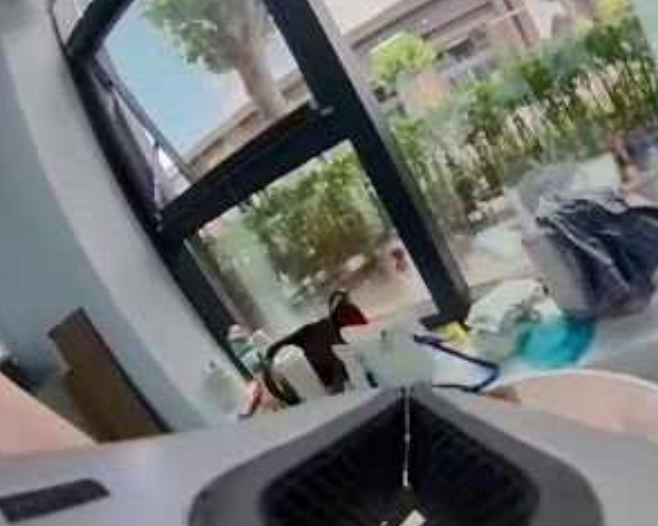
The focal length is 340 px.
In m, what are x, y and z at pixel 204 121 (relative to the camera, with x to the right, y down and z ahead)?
(-0.441, -0.470, 1.105)

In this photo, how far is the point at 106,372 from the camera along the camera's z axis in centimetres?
140.3

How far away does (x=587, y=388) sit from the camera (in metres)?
0.469

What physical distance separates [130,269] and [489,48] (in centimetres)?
131.1

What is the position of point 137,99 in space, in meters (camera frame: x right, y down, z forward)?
(-0.764, -0.603, 1.184)

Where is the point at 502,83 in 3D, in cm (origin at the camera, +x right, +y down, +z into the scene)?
(41.9, -44.8, 69.3)

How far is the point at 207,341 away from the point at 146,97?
94.7 centimetres

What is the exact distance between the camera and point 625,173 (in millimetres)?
679

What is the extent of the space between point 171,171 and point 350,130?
0.868 metres

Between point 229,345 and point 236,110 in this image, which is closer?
point 236,110

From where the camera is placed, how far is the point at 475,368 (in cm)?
74.3

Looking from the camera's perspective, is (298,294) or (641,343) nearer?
(641,343)

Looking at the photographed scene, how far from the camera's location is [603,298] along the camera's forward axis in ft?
1.778

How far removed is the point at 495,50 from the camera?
655 mm

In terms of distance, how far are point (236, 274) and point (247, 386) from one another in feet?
1.540

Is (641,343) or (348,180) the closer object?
(641,343)

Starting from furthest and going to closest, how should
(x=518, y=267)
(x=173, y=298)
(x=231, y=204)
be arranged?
(x=173, y=298), (x=231, y=204), (x=518, y=267)

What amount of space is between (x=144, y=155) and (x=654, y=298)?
170.0cm

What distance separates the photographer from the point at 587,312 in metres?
0.619

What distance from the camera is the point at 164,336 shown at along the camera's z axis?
1.195 meters

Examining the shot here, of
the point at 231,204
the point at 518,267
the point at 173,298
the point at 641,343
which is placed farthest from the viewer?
the point at 173,298

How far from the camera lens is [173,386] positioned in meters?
1.177

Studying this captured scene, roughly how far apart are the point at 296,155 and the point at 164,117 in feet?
2.063
